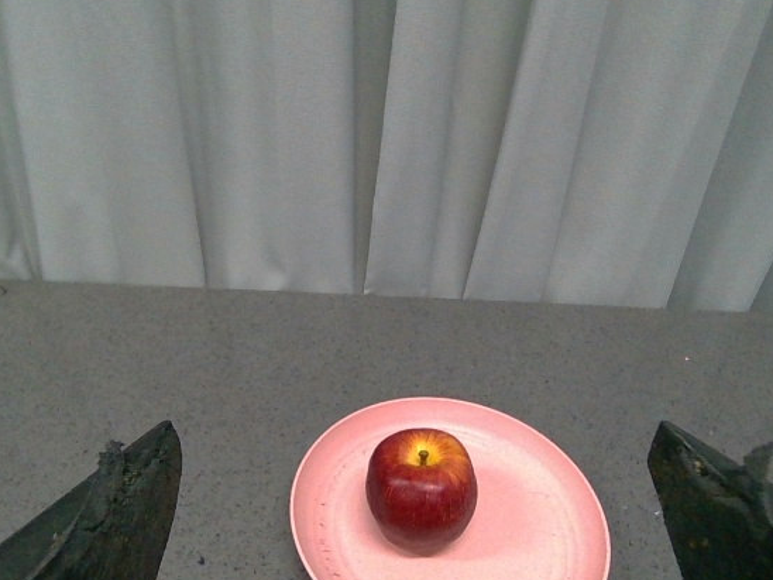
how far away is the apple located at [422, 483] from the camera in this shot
about 36.5 centimeters
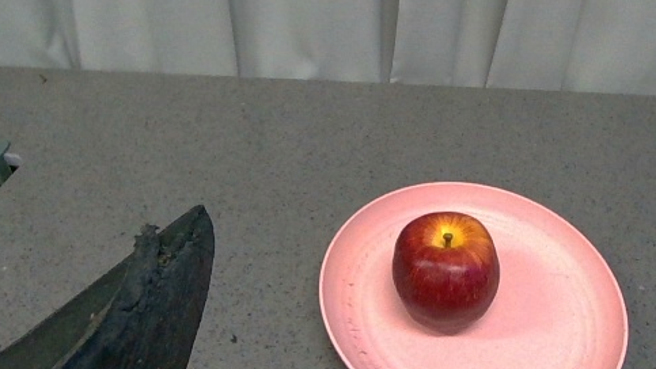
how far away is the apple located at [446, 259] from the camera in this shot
about 36.7 centimeters
